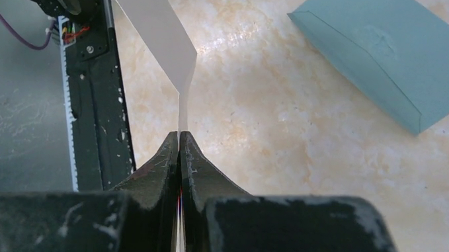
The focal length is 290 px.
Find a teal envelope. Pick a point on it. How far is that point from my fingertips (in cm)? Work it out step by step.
Where the fingertips would meet: at (180, 137), depth: about 14.9 cm
Teal envelope: at (395, 49), depth: about 35.4 cm
Forward = object depth - fingertip depth = 35.4 - 14.9 = 20.5 cm
Right of the fingertips: about 26.3 cm
Down from the fingertips: about -8.1 cm
Distance = sqrt(forward^2 + right^2 + down^2) = sqrt(20.5^2 + 26.3^2 + (-8.1)^2) = 34.3 cm
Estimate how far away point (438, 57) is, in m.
0.336
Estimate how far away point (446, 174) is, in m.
0.315
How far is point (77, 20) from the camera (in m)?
0.541
